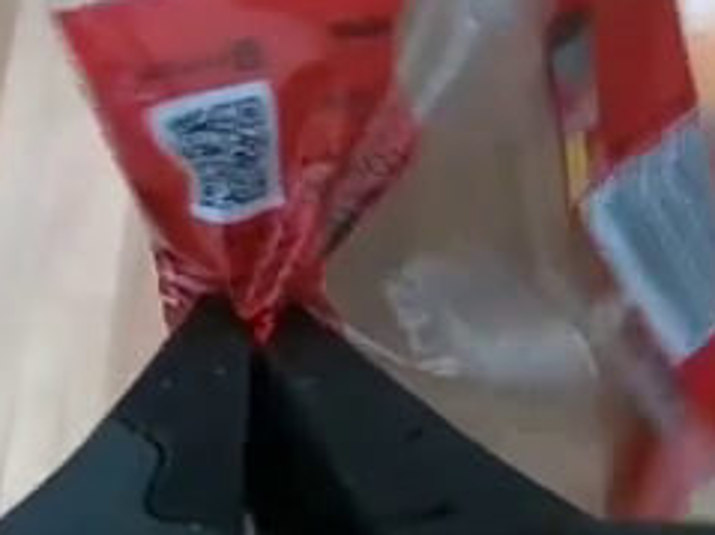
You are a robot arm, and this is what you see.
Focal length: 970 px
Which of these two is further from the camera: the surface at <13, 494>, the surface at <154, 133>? The surface at <13, 494>
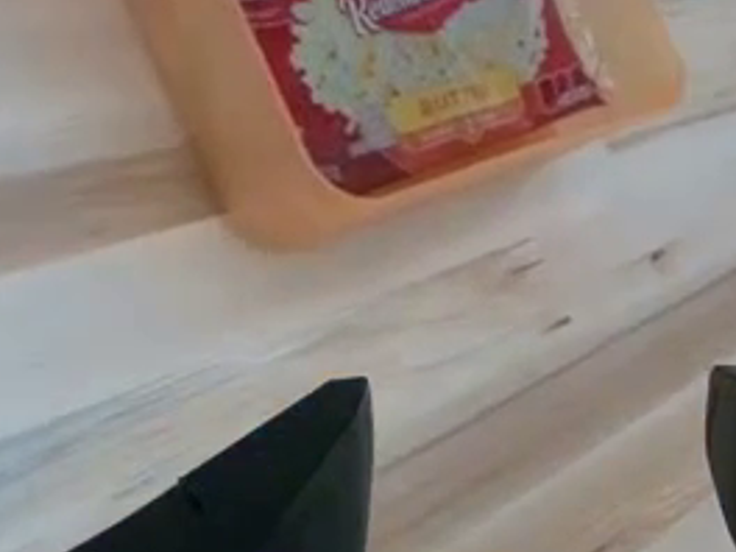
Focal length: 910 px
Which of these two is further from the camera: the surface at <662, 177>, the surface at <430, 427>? The surface at <662, 177>
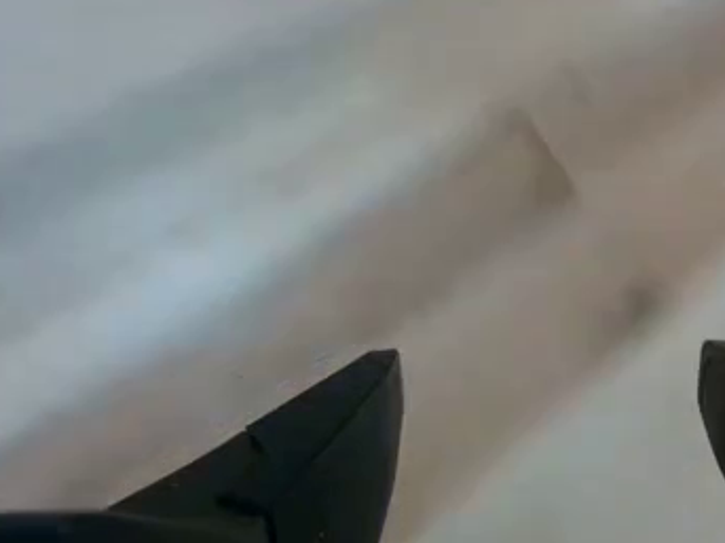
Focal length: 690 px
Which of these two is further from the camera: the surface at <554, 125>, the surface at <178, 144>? The surface at <554, 125>
